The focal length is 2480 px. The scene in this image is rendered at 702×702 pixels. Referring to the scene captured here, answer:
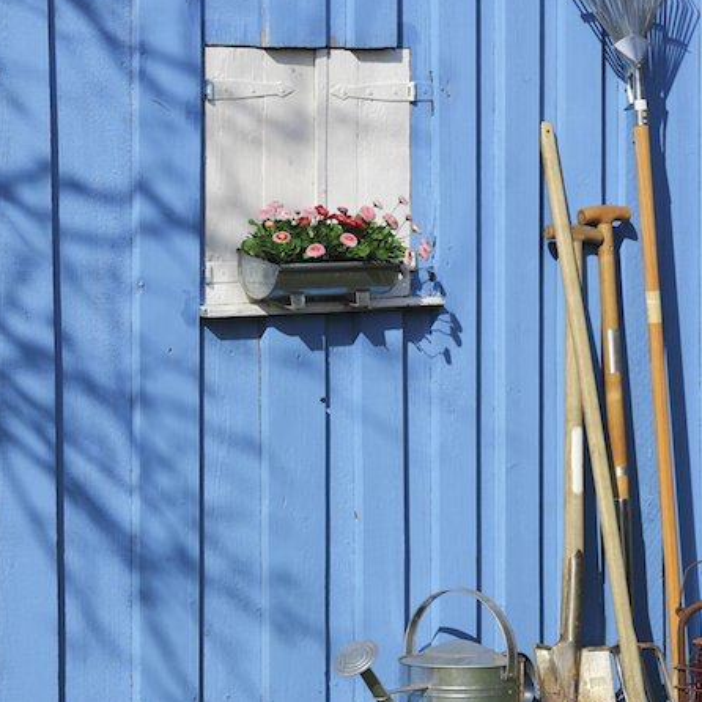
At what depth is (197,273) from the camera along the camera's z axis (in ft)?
24.2

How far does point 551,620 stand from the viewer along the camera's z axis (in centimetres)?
831

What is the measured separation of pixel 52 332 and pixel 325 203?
42.4 inches

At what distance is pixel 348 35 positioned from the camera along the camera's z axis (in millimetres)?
7650

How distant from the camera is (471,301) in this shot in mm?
8031

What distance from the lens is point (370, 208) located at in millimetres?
7600

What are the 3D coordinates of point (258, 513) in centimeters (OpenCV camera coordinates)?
(-28, 50, 759)

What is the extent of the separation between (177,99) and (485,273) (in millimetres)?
1345

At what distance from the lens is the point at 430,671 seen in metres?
7.51

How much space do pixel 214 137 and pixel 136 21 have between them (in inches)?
18.5

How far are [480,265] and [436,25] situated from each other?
2.61 feet

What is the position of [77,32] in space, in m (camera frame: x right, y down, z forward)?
(-0.78, -0.91, 7.06)

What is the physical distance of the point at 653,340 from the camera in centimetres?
822

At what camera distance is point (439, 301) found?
25.9 ft

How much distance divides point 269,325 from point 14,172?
3.26 ft

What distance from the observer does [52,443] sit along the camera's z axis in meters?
7.13

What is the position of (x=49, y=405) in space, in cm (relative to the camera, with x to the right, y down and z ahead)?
(-86, 16, 711)

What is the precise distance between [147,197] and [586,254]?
179cm
